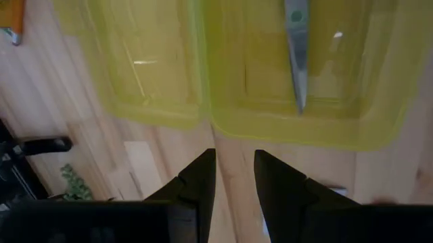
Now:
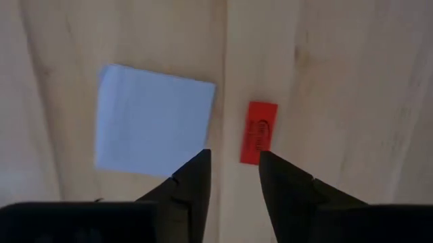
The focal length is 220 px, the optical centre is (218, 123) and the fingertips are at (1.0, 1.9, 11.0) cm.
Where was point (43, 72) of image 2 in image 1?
[227, 178]
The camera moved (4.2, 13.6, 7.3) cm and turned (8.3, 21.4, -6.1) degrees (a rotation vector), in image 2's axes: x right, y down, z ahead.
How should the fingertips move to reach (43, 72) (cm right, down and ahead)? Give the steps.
Match in image 1: (227, 178)
Lens distortion: small
Corrected for the turn = (227, 178) rotated by (-8.3, -21.4, 6.1) degrees = (132, 215)
Disparity in y = 215 − 72 = 143 px
Pixels from centre = 215 − 123 = 92 px
Depth = (focal length × move down − pixels from centre × move ahead) / disparity = (220 × 13.6 − 92 × 7.3) / 143 = (2992 − 671.6) / 143 = 2320.4 / 143 = 16.2 cm
Right of the camera = (x − centre x) × depth / focal length = (43 − 218) × 16.2 / 220 = -12.9 cm
Down from the camera = (y − centre y) × depth / focal length = (72 − 123) × 16.2 / 220 = -3.8 cm
Offset = (right, down, depth) − fingertips = (-12.9, -3.8, 16.2) − (1.0, 1.9, 11.0) = (-13.9, -5.7, 5.2) cm
Would the fingertips close on that exact spot? no
